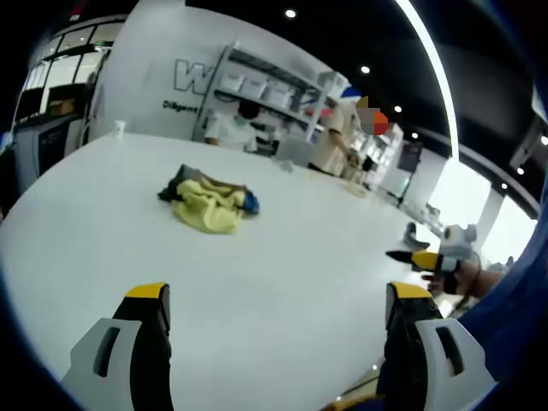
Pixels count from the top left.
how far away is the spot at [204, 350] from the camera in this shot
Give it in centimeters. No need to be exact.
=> Around 14 centimeters.
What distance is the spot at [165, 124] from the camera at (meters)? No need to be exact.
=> Around 2.08 meters.
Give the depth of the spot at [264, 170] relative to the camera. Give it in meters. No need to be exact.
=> Around 0.90 meters.
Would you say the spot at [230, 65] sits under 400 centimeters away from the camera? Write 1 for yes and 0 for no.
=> 1
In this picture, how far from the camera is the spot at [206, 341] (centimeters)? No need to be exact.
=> Around 15 centimeters.
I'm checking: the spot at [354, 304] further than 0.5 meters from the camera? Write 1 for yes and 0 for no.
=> 0
